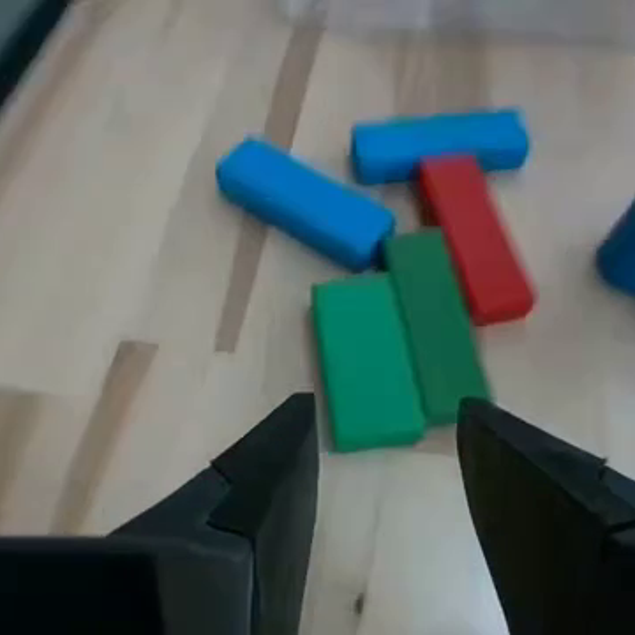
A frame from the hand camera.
Pick whichever of the green block at x=360, y=337 and the red bar at x=498, y=291 is closer to the fingertips. Tell me briefly. The green block — that one's closer.
